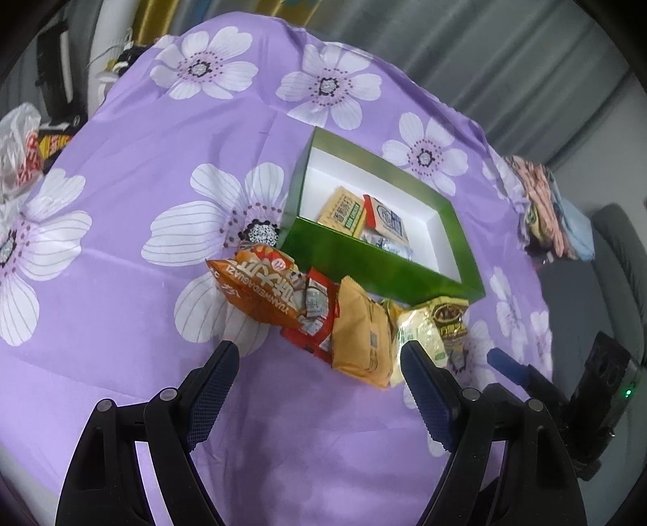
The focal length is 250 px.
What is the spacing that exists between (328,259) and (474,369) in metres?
0.28

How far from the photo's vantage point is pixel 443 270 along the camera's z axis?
372mm

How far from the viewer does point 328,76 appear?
413mm

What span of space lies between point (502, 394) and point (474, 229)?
1.850 feet

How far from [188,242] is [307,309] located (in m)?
0.13

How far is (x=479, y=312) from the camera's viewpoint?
38.7 cm

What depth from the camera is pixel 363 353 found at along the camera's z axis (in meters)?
0.19

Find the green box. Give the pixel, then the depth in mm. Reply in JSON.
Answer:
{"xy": [376, 259], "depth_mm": 232}

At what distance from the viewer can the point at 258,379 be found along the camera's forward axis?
18.4 cm

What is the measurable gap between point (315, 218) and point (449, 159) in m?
0.48

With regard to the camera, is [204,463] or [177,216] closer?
[204,463]

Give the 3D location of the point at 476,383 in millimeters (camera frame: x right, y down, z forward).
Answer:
(231, 159, 292)

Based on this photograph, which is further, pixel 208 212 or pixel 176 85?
pixel 176 85

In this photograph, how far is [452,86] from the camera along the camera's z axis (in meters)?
0.72

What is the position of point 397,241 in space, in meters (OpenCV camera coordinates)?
(0.107, -0.049, 0.334)

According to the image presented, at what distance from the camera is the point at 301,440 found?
170 mm

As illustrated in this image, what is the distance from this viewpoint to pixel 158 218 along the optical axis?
8.16 inches

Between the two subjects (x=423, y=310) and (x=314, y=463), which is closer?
(x=314, y=463)
